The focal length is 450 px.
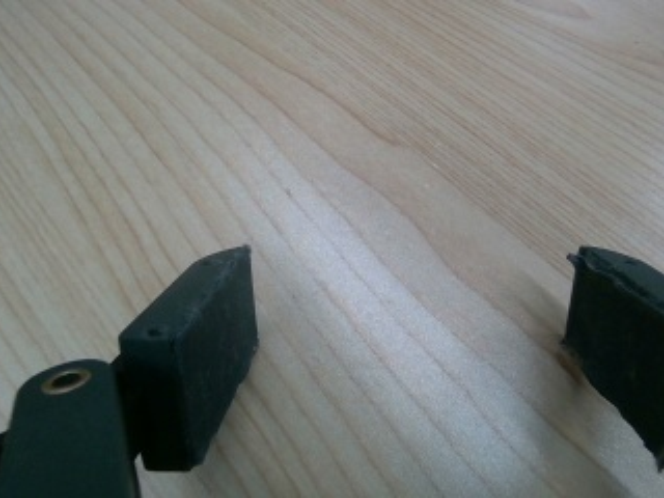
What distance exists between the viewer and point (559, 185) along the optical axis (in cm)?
12.0

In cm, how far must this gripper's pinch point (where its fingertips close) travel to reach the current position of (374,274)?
0.9

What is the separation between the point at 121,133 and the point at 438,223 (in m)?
0.10

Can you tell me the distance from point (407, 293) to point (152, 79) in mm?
111

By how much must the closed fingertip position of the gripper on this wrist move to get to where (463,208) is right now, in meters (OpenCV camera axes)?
(0.016, -0.017, 0.008)

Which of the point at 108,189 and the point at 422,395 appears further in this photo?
the point at 108,189

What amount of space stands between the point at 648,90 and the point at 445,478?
13.4 cm

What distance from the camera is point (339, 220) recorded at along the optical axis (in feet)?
0.39

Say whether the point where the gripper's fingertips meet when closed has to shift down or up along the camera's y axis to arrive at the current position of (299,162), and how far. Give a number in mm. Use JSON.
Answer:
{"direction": "up", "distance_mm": 31}

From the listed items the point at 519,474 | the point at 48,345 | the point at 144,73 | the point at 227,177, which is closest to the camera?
the point at 519,474

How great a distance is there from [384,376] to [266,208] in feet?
0.18

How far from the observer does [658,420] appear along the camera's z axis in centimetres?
6.2

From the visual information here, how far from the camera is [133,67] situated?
157mm

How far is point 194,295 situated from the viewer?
0.239 ft

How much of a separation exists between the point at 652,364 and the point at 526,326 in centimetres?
3.8

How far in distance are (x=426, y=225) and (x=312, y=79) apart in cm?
6.6

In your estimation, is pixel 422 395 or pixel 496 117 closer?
pixel 422 395

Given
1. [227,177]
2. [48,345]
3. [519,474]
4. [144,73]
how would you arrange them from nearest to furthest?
[519,474], [48,345], [227,177], [144,73]

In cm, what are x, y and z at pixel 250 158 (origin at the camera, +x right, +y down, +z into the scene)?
(-2.3, -2.6, 13.3)

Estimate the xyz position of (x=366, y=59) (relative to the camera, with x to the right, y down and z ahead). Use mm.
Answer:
(12, -64, 151)

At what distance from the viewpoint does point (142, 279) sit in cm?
11.7

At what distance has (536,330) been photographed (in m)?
0.10

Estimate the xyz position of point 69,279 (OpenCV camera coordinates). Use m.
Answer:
(-0.065, 0.008, 0.118)

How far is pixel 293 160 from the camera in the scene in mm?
132

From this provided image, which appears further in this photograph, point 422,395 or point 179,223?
point 179,223

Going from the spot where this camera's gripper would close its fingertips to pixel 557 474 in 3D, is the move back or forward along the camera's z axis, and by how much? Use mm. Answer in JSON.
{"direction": "back", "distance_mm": 25}

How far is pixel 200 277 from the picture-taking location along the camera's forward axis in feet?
0.26
